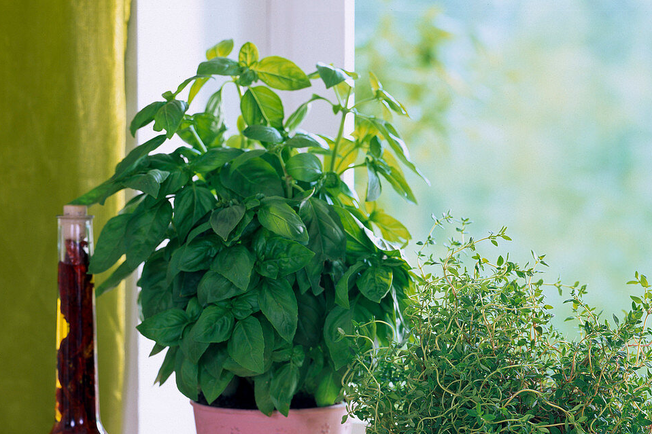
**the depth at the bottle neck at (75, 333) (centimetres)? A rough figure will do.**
Somewhere near 102 centimetres.

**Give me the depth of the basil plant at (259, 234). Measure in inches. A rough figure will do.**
The basil plant at (259, 234) sits about 38 inches away.

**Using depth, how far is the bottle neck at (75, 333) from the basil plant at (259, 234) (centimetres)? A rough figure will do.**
Roughly 18 centimetres in a straight line.

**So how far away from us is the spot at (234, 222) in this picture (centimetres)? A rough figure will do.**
The depth is 94 centimetres.

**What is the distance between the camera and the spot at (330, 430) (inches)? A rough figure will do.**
40 inches or so.

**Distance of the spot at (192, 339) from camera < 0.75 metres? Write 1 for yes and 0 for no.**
0

